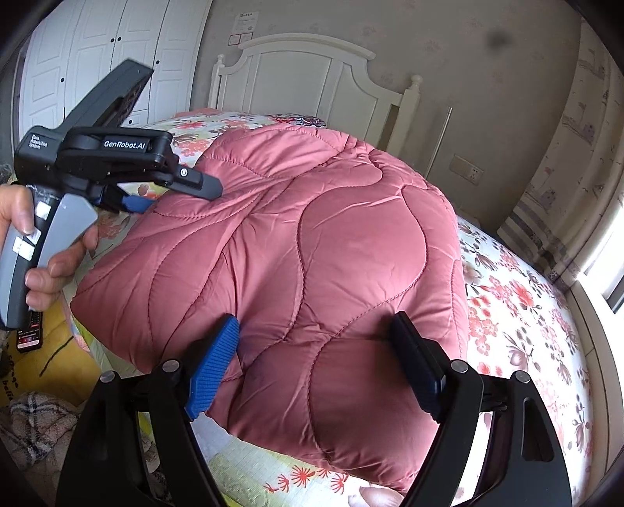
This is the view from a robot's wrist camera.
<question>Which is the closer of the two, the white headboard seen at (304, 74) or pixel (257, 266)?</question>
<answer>pixel (257, 266)</answer>
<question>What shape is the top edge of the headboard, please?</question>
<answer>Its top edge is curved, rising into an arch in the middle.</answer>
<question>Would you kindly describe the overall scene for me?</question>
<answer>This is a bedroom with a bed covered in floral bedding, white wardrobe doors at the back left and a patterned curtain by a window on the right. A puffy pink quilted item is in front of the camera, between two black gripper jaws. A hand on the left holds another gray and black gripper device.</answer>
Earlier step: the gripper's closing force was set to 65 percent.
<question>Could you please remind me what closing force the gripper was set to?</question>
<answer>65 percent</answer>
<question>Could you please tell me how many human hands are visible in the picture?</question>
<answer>One hand</answer>
